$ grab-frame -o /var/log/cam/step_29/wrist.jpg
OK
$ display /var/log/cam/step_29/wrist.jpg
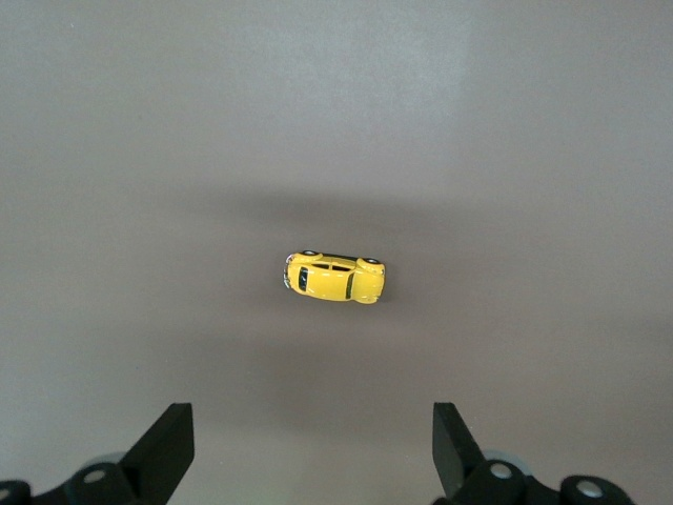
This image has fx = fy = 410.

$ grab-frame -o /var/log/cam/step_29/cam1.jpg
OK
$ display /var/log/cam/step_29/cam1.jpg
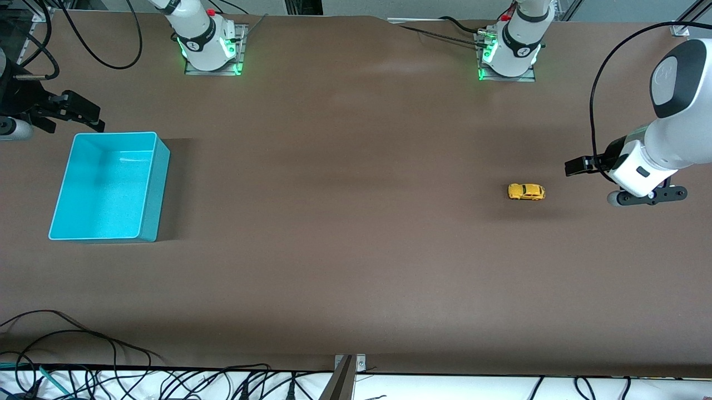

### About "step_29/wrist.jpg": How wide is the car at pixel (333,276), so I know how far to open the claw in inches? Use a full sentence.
The car at pixel (333,276) has a width of 1.9 inches.

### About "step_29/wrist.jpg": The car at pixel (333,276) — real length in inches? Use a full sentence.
The longest measurement of the car at pixel (333,276) is around 4.2 inches.

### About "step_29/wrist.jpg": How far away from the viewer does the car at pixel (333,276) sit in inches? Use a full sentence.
Looking through the camera, the car at pixel (333,276) is about 16.6 inches away.

